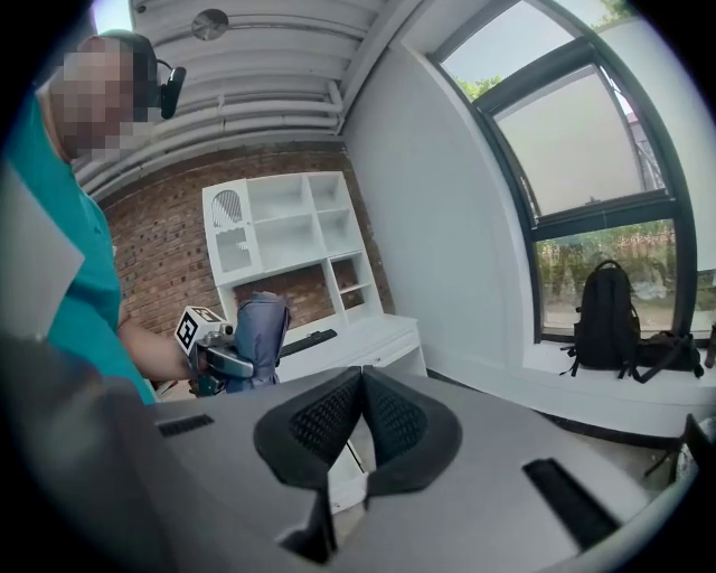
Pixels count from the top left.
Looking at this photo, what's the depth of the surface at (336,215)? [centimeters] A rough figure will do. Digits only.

124

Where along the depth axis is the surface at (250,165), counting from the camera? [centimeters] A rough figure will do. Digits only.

115

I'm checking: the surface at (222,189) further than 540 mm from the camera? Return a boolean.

True

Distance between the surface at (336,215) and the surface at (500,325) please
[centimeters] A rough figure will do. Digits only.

131

